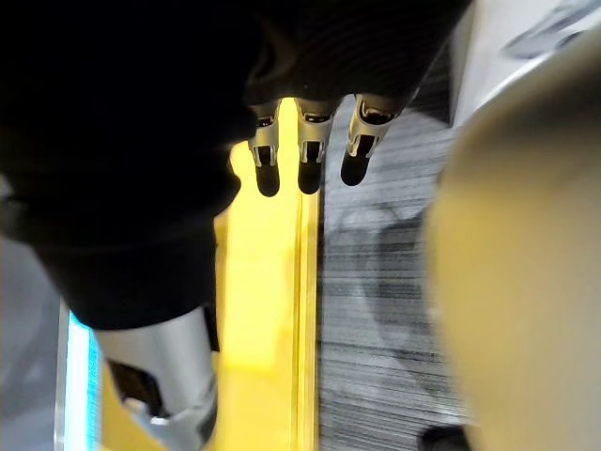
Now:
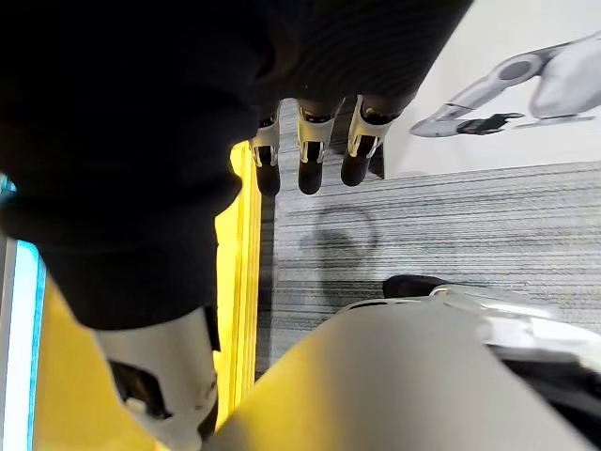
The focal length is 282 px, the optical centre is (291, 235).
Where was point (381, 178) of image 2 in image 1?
[449, 126]
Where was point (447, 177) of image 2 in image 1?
hidden
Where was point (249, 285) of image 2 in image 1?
[310, 240]
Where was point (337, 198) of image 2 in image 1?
[395, 155]
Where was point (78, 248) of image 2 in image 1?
on the gripper
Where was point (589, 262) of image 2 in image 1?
out of view
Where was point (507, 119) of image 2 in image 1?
out of view
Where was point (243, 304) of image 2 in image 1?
[305, 259]
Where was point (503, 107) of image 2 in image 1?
out of view
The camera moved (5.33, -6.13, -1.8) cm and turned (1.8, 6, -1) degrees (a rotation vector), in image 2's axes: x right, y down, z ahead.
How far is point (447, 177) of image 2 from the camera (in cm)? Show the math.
Match in image 1: hidden, so can't triangulate
Depth by eye: about 53.2 cm
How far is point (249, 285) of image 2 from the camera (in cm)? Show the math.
Match in image 1: (310, 240)
Lens distortion: small
Corrected for the turn = (310, 240) rotated by (-1.8, -6, 1) degrees = (280, 249)
Disparity in y = 249 - 285 = -36 px
Pixels from centre = 249 - 235 = 14 px
Depth = (focal length * move down - pixels from centre * move ahead) / disparity = (282 * (-6.13) - 14 * (-1.8)) / (-36) = (-1728.66 - (-25.2)) / (-36) = -1703.46 / (-36) = 47.3 cm
